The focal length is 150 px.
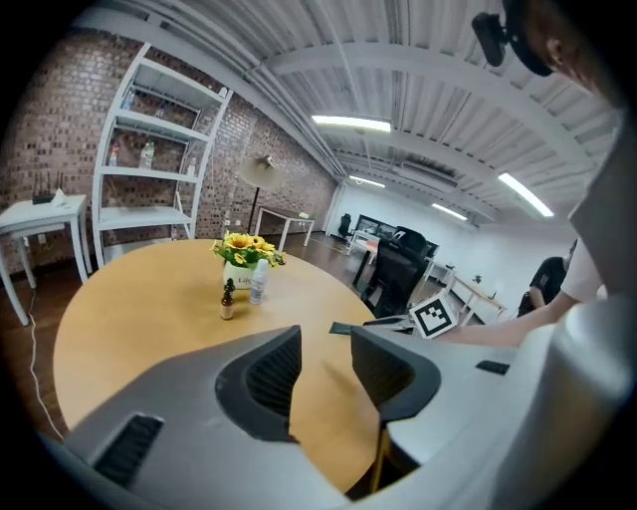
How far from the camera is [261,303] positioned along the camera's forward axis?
437 mm

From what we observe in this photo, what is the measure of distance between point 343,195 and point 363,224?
1.34 meters

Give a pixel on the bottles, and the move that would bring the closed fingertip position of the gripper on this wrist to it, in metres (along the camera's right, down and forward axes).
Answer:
(230,298), offset (-0.229, 0.062, 0.212)

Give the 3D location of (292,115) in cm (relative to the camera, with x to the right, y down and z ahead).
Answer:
(-53.5, -245.0, 213.0)

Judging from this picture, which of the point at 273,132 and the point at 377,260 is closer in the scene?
the point at 377,260

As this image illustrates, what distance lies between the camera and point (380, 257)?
122.8cm

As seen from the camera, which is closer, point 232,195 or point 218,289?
point 218,289

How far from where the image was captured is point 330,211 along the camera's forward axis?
595.9cm

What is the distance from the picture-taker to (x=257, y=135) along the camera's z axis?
2096mm

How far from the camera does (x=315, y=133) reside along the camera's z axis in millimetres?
2795

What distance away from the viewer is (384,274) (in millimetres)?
1173

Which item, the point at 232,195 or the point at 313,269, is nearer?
the point at 313,269

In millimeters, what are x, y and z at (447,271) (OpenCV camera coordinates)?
(4731, 777, 4674)

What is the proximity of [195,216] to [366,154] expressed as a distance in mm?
4328

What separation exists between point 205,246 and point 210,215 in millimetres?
1886

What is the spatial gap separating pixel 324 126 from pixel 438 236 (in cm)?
507.0

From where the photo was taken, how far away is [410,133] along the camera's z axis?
6.912ft

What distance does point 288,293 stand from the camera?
53.9cm
